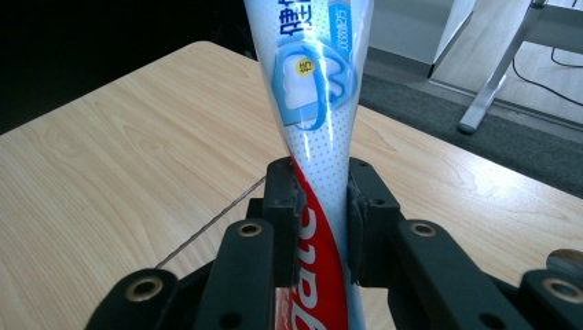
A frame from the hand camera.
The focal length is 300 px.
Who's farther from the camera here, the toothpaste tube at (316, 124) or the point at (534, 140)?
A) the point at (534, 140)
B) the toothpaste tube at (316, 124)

A)

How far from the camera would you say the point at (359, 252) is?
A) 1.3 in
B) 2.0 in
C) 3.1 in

C)

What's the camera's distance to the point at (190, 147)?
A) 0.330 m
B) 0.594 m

A)

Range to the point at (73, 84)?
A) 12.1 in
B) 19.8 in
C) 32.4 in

C)

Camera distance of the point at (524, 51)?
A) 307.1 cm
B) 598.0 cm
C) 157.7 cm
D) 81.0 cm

C)

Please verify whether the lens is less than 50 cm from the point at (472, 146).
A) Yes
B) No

B)

